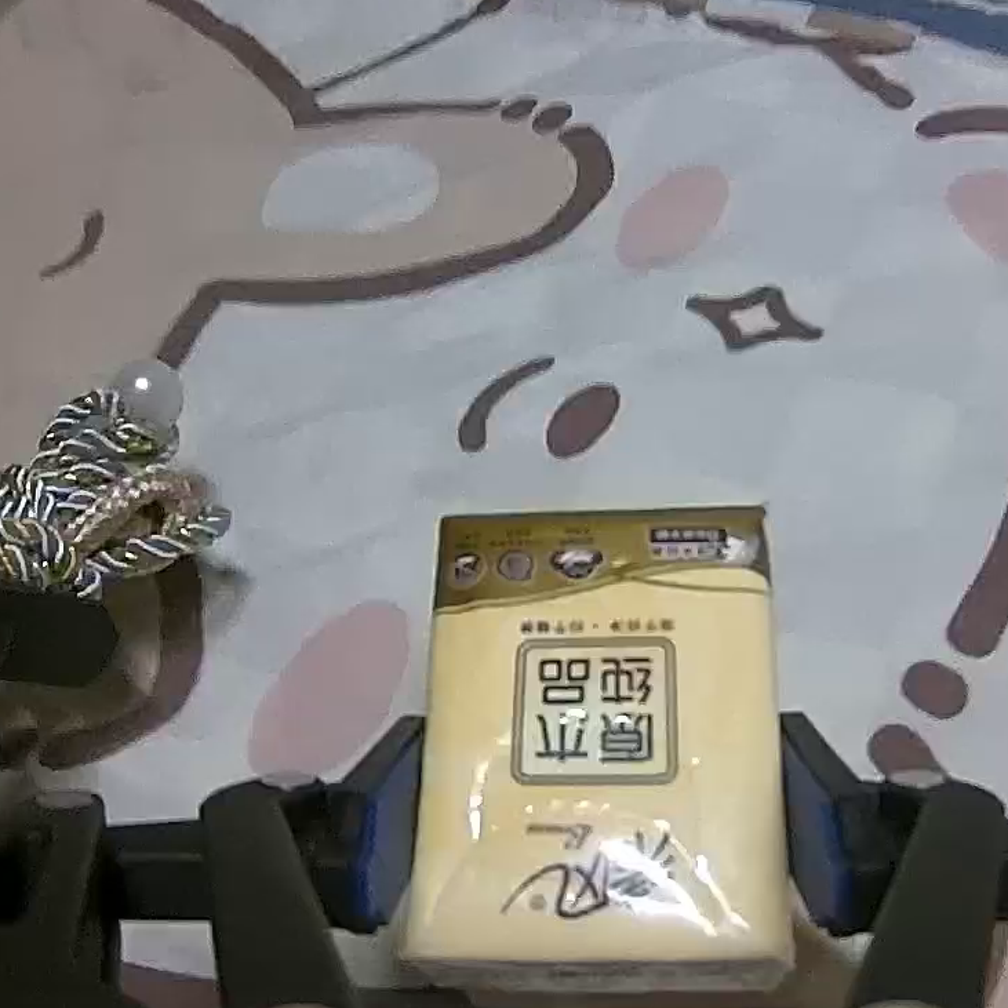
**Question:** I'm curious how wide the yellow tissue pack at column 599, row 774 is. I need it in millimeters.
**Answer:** approx. 43 mm

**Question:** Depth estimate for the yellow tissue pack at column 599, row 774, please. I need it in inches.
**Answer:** approx. 4.6 in

